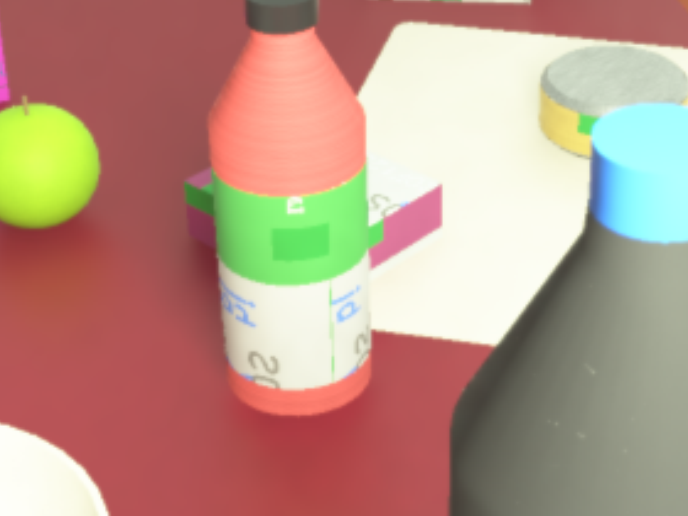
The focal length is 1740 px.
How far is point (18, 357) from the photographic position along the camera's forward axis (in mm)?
828

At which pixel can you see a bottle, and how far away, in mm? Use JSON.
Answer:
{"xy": [291, 212], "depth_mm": 725}

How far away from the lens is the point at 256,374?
0.778 metres

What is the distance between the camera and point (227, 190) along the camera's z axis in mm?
733

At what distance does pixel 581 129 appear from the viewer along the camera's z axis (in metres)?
0.955

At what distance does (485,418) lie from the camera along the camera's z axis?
15.27 inches

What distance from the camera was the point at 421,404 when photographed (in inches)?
31.05

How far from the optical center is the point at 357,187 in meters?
0.739

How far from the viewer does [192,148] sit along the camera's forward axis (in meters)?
0.991
